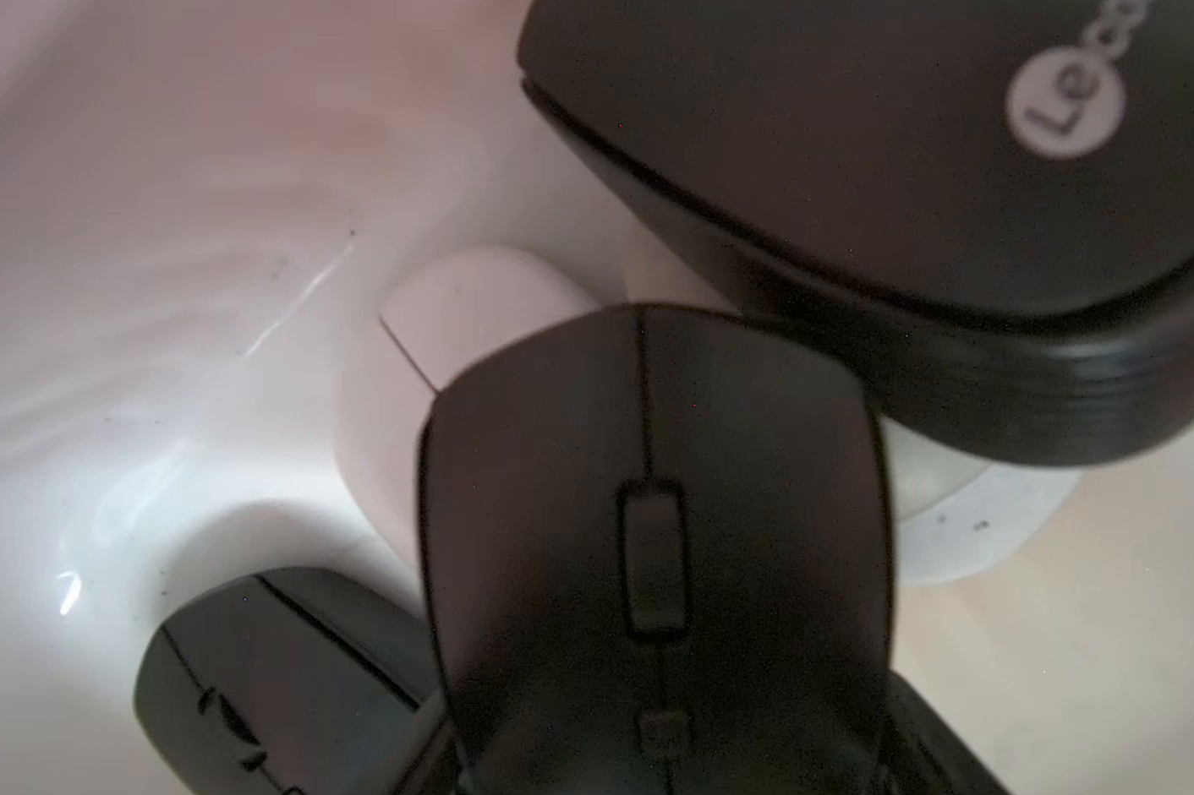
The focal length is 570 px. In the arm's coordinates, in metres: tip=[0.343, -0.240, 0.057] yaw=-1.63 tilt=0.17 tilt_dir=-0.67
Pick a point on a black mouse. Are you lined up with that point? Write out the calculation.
Black mouse: pixel (654, 498)
Going straight down, the gripper lands at: (672, 703)
Offset right in the image ~ -0.003 m
Offset up in the image ~ 0.046 m
Image right, in the arm's axes = (cos(yaw), sin(yaw)) = (cos(-1.63), sin(-1.63)) = (-0.059, -0.998)
Image up, in the arm's axes = (-sin(yaw), cos(yaw)) = (0.998, -0.059)
Move = offset right * image right + offset up * image up = -0.003 * (-0.059, -0.998) + 0.046 * (0.998, -0.059) = (0.046, 0.000) m
Goal = tip + move = (0.343, -0.240) + (0.046, 0.000) = (0.389, -0.240) m
Distance to move = sqrt(0.046**2 + 0.000**2) = 0.046 m
Lined up (within 0.02 m)? 0.046 >= 0.02, so no
